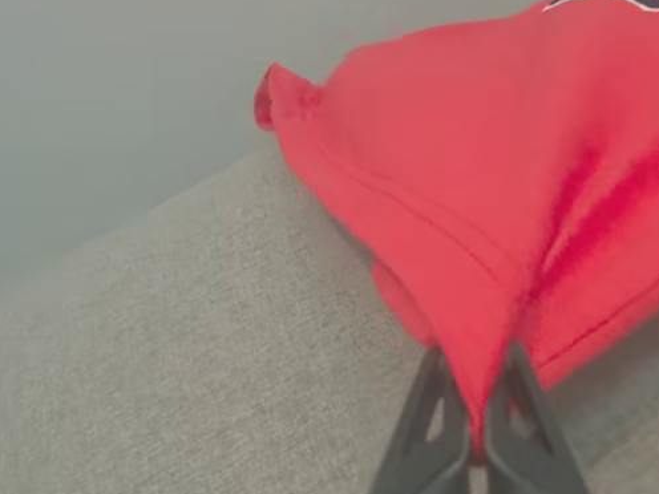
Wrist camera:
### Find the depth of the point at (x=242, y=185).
10.9 inches

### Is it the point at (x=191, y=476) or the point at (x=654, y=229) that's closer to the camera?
the point at (x=654, y=229)

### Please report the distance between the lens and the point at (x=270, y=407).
7.9 inches

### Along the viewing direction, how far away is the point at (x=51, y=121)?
19.0 inches

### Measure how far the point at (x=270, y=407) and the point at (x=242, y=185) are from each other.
4.2 inches

